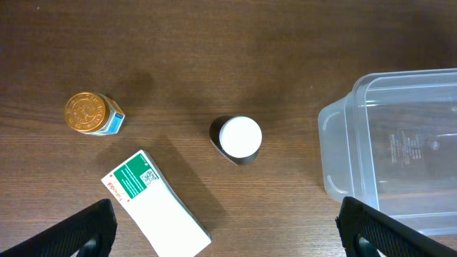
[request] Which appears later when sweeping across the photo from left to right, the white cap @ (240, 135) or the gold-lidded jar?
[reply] the white cap
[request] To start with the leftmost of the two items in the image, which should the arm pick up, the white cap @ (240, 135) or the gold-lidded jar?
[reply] the gold-lidded jar
